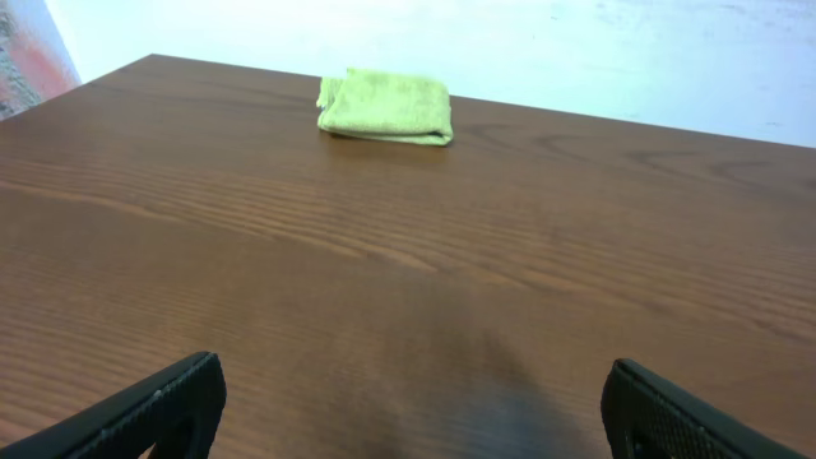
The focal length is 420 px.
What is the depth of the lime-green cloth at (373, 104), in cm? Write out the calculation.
True span: about 15.6 cm
Edges: (319, 99), (450, 112)
Span in the image = sqrt((450 - 319)^2 + (112 - 99)^2) = 132 px
Depth = focal length * true span / span in the image = 420 * 15.6 / 132 = 49.6 cm
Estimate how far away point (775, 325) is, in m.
0.302
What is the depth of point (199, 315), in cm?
28.0
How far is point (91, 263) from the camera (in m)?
0.309
